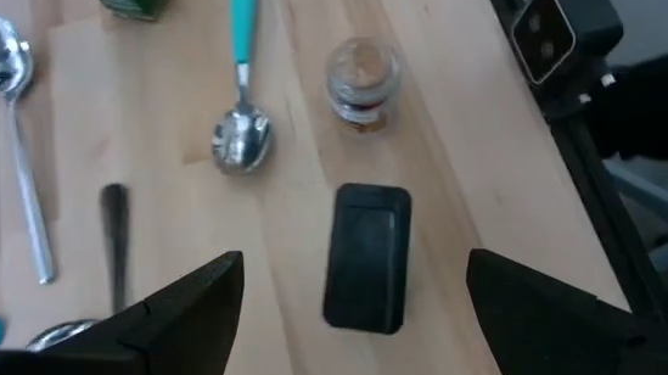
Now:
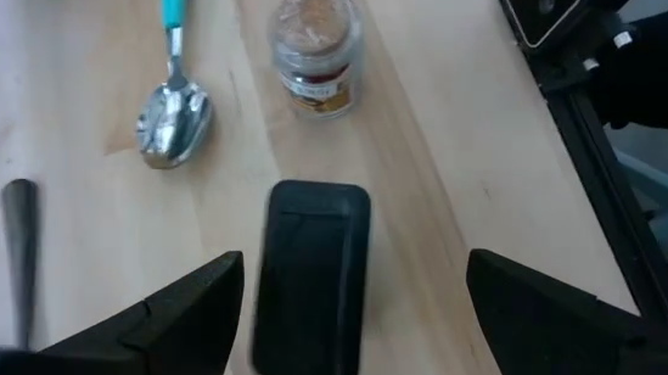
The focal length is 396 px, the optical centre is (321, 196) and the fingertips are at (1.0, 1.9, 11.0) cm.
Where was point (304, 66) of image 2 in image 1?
[354, 98]
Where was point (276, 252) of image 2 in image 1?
[342, 236]
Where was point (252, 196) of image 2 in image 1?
[305, 199]
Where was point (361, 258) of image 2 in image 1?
[405, 242]
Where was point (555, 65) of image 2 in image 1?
[556, 98]
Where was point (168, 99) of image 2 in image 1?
[238, 120]
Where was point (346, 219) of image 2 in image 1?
[394, 213]
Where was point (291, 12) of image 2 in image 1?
[346, 57]
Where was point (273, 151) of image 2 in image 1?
[321, 163]
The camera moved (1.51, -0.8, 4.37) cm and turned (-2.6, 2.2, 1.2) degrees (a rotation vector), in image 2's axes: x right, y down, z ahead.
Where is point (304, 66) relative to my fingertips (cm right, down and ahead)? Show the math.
In image 1: (354, 98)
Lens distortion: small
Without the rotation = (354, 98) rotated by (2.6, -2.2, -1.2) degrees = (337, 78)
Shift in x = 337 − 304 = 33 px
Pixels from centre = 337 − 321 = 16 px
Depth = (focal length × move right − pixels from centre × move ahead) / shift = (396 × 1.51 − 16 × 4.37) / 33 = (597.96 − 69.92) / 33 = 528.04 / 33 = 16.0 cm
Right of the camera = (x − centre x) × depth / focal length = (304 − 321) × 16.0 / 396 = -0.7 cm
Down from the camera = (y − centre y) × depth / focal length = (66 − 196) × 16.0 / 396 = -5.3 cm
Offset = (right, down, depth) − fingertips = (-0.7, -5.3, 16.0) − (1.0, 1.9, 11.0) = (-1.7, -7.2, 5.0) cm
Would the fingertips close on that exact spot? no
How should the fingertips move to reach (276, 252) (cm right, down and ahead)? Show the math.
In image 1: (342, 236)
Lens distortion: small
Without the rotation = (342, 236) rotated by (2.6, -2.2, -1.2) degrees = (327, 218)
Shift in x = 327 − 276 = 51 px
Pixels from centre = 327 − 321 = 6 px
Depth = (focal length × move right − pixels from centre × move ahead) / shift = (396 × 1.51 − 6 × 4.37) / 51 = (597.96 − 26.22) / 51 = 571.74 / 51 = 11.2 cm
Right of the camera = (x − centre x) × depth / focal length = (276 − 321) × 11.2 / 396 = -1.3 cm
Down from the camera = (y − centre y) × depth / focal length = (252 − 196) × 11.2 / 396 = 1.6 cm
Offset = (right, down, depth) − fingertips = (-1.3, 1.6, 11.2) − (1.0, 1.9, 11.0) = (-2.3, -0.3, 0.2) cm
Would the fingertips close on that exact spot? maybe
